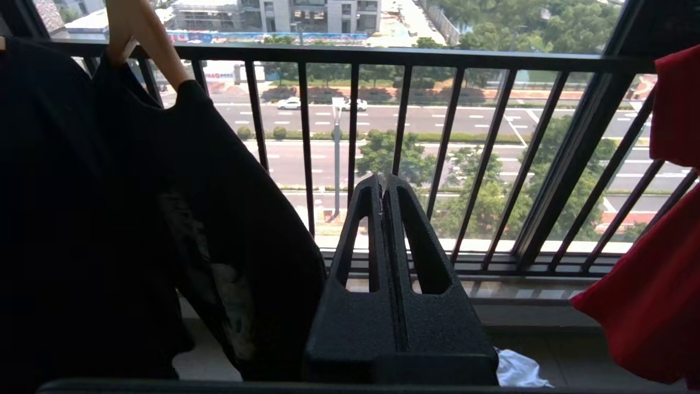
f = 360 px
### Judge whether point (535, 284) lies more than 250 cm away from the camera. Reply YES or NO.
NO

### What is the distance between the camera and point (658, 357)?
61 cm

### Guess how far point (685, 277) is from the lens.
55 cm

